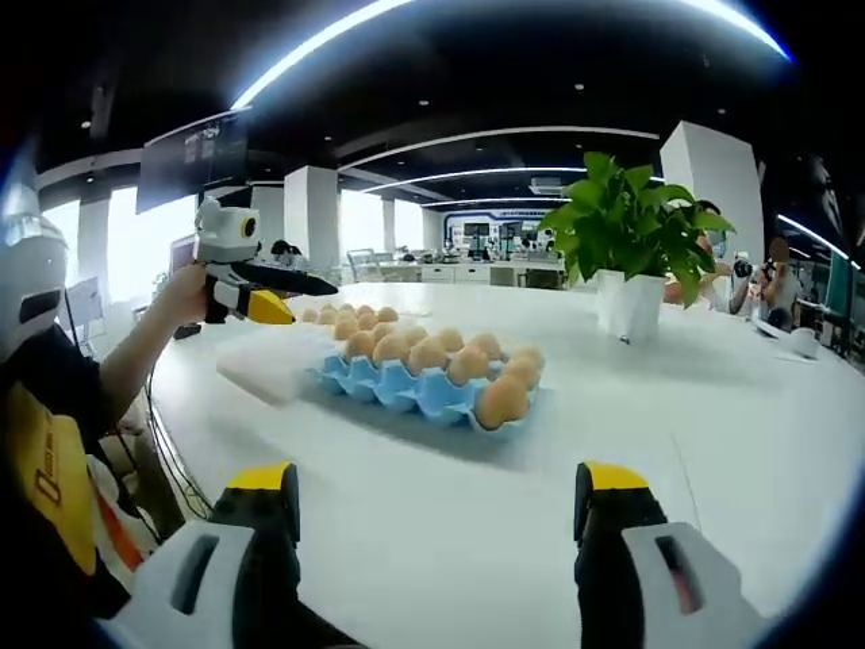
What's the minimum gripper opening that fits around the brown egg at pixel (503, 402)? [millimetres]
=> 43 mm
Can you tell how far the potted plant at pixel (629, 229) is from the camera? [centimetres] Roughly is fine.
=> 38 cm
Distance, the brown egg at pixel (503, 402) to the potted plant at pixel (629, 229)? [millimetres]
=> 401 mm
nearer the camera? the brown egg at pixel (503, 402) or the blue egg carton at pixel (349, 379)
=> The brown egg
